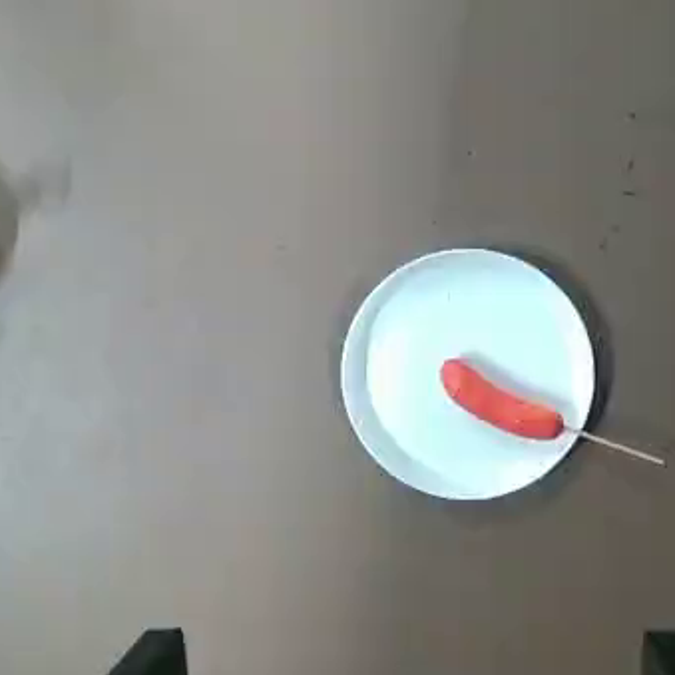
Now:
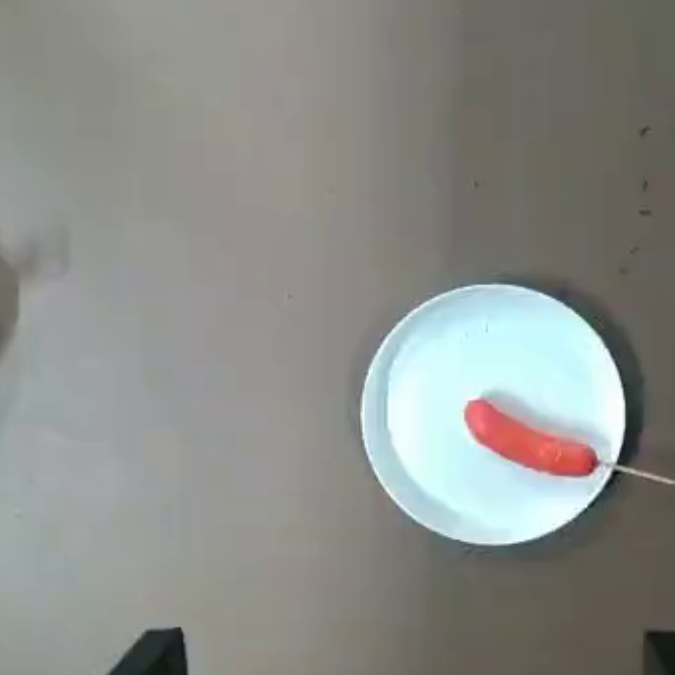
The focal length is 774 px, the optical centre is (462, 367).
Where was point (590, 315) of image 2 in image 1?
[566, 286]
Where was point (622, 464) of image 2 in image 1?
[587, 432]
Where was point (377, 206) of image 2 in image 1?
[372, 165]
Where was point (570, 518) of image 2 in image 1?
[536, 477]
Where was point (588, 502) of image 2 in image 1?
[553, 464]
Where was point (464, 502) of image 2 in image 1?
[434, 457]
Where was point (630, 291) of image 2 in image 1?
[607, 267]
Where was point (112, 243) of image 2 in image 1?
[113, 181]
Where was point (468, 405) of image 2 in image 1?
[445, 365]
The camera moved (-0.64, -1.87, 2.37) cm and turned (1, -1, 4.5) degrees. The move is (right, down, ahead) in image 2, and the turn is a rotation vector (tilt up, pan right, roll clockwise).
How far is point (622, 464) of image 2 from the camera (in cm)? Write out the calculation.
Match in image 1: (587, 432)
Lens distortion: small
With the camera's turn undone = (587, 432) rotated by (-1, 1, -4.5) degrees = (606, 435)
Parallax in y = 435 − 464 = -29 px
Pixels from centre = 435 − 367 = 68 px
Depth = (focal length × move down − pixels from centre × move ahead) / parallax = (774 × (-1.87) − 68 × 2.37) / (-29) = (-1447.38 − 161.16) / (-29) = -1608.54 / (-29) = 55.5 cm
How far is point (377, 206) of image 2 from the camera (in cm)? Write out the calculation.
Match in image 1: (372, 165)
Lens distortion: small
With the camera's turn undone = (372, 165) rotated by (-1, 1, -4.5) degrees = (371, 187)
Parallax in y = 187 − 206 = -19 px
Pixels from centre = 187 − 367 = -180 px
Depth = (focal length × move down − pixels from centre × move ahead) / parallax = (774 × (-1.87) − (-180) × 2.37) / (-19) = (-1447.38 − (-426.6)) / (-19) = -1020.78 / (-19) = 53.7 cm
